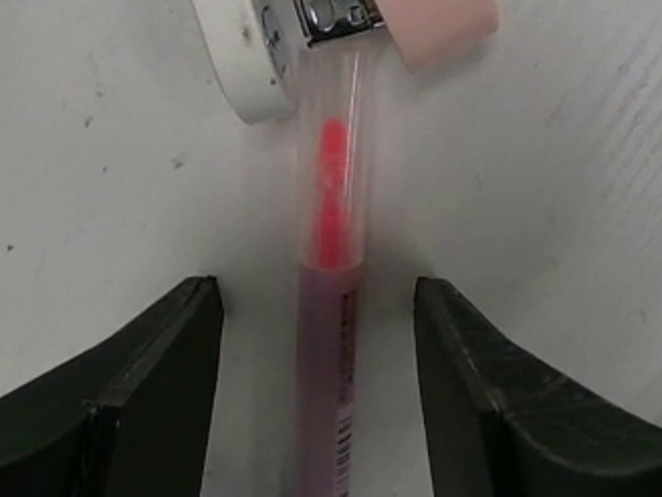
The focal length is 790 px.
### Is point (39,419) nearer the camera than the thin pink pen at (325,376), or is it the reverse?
Point (39,419)

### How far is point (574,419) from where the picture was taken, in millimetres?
80 millimetres

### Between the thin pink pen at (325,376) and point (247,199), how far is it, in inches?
1.4 inches

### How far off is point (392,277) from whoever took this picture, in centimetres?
14.5 centimetres

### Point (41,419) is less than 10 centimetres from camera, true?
Yep

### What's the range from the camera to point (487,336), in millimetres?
109 millimetres

